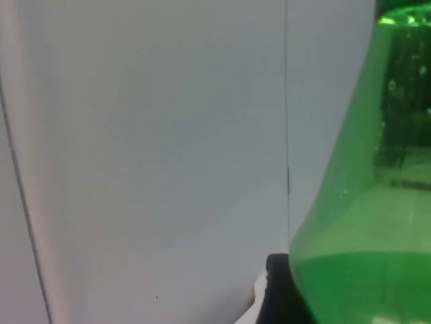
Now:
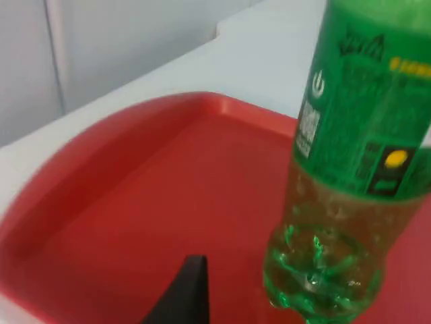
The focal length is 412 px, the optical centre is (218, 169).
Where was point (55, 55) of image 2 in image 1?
out of view
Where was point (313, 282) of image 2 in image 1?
out of view
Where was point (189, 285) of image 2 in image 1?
on the gripper
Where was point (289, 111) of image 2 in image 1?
out of view
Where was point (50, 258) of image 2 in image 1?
out of view
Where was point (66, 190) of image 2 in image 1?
out of view
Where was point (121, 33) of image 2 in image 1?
out of view
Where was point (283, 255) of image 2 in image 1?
out of view
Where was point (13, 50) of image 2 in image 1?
out of view
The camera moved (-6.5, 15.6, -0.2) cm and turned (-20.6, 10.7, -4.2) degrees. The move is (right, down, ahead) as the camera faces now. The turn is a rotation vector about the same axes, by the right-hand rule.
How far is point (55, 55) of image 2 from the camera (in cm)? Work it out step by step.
Same point in image 1: out of view, so can't triangulate
Estimated depth ≈ 36.9 cm
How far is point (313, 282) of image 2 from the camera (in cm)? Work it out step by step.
Same point in image 1: out of view, so can't triangulate
Estimated depth ≈ 20.0 cm
